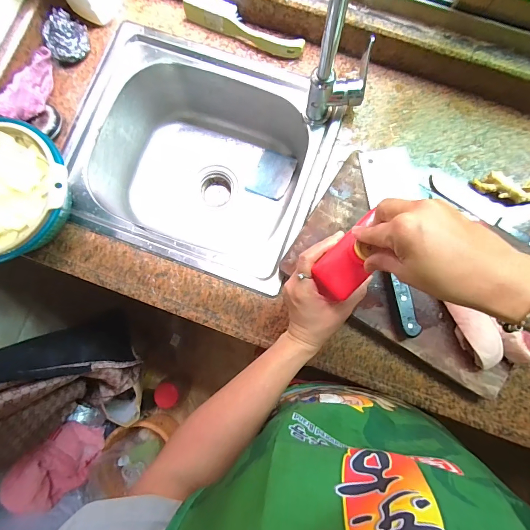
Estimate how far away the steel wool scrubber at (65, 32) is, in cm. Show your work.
Edges: (61, 7), (61, 64)
Physical span ≈ 10.3 cm
Span in the image = 64 - 7 = 57 px
Focal length ≈ 330 px
Distance from the camera = focal length * physical span / span in the image = 330 * 10.3 / 57 = 59.6 cm
